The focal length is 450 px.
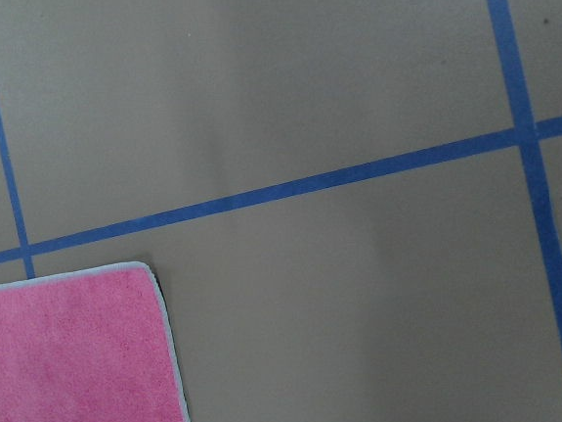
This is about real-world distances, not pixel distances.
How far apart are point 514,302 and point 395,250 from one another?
0.240ft

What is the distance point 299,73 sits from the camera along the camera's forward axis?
30.0cm

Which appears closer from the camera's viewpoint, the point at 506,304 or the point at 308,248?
the point at 506,304

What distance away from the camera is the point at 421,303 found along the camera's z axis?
0.281m

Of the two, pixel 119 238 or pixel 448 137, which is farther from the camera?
pixel 119 238

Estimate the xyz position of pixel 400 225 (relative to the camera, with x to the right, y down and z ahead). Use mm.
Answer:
(75, 9, 283)

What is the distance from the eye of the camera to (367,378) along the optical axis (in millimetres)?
296

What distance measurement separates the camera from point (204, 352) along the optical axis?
0.337m

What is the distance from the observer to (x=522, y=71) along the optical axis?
255mm

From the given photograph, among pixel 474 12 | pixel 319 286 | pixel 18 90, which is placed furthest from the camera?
pixel 18 90

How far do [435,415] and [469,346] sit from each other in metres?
0.051

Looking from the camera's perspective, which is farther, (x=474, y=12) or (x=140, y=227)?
(x=140, y=227)

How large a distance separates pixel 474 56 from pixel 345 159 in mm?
95

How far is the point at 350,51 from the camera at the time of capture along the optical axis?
28.8 cm

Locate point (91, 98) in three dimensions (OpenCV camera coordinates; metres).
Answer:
(-0.152, -0.090, 0.360)

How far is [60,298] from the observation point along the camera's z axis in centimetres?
38.2

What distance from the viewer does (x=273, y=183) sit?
0.311 metres

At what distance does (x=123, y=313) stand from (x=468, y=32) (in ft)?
1.031

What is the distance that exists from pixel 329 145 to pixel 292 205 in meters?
0.047

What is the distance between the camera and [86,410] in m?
0.377

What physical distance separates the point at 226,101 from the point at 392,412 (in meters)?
0.237

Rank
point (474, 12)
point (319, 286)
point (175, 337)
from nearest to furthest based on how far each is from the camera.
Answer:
point (474, 12)
point (319, 286)
point (175, 337)

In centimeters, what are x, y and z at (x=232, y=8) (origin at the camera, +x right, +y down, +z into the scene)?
(-3.4, -14.0, 31.4)
